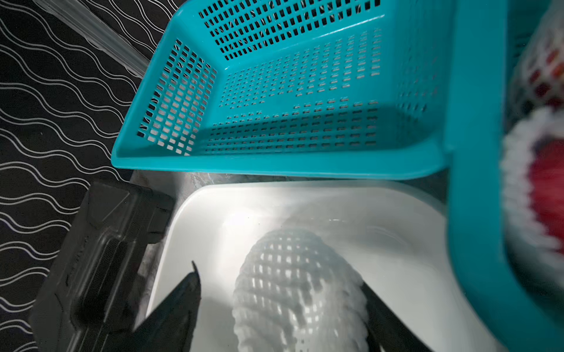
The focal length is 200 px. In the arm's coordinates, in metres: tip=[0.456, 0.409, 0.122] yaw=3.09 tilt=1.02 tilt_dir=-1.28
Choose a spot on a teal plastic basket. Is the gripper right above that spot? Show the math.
Teal plastic basket: at (332, 88)
Where the gripper would land: (329, 282)
Error right in the picture ≈ 0.029 m
Error up in the picture ≈ 0.204 m
Picture right, in the arm's axes = (cos(yaw), sin(yaw)) = (cos(3.09), sin(3.09)) = (-0.999, 0.052)
Picture up, in the arm's axes = (-sin(yaw), cos(yaw)) = (-0.052, -0.999)
Move = error right × picture right + error up × picture up = 0.029 × (-0.999, 0.052) + 0.204 × (-0.052, -0.999) = (-0.040, -0.202) m
New position = tip + move = (0.456, 0.409) + (-0.040, -0.202) = (0.416, 0.207) m
Distance to move = √((-0.040)² + (-0.202)²) = 0.206 m
Lined up (within 0.02 m)? 0.206 ≥ 0.02, so no
